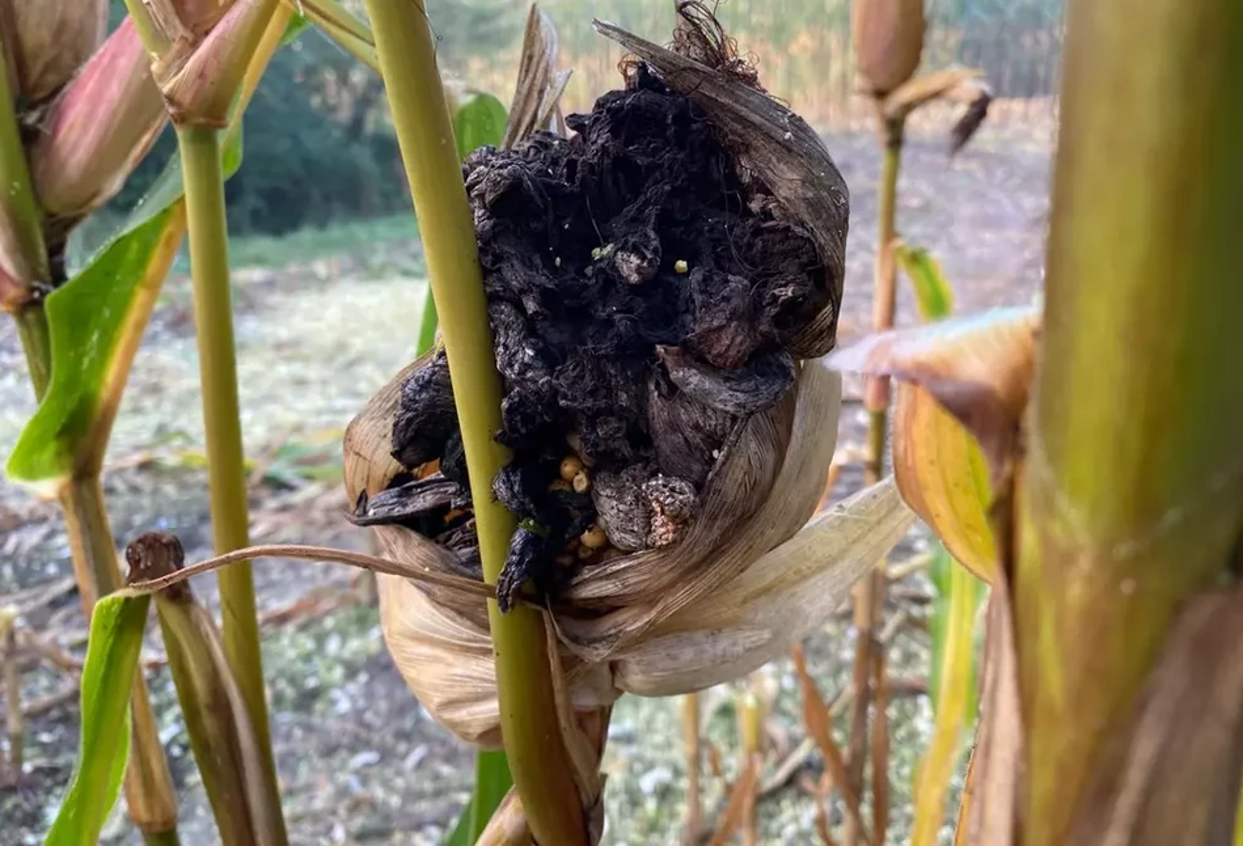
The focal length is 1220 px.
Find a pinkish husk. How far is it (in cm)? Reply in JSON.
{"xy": [98, 128], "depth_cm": 48.6}
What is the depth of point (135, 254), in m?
0.50
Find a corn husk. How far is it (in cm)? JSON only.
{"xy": [738, 516], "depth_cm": 33.9}
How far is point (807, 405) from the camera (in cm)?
35.7
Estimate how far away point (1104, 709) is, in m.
0.22
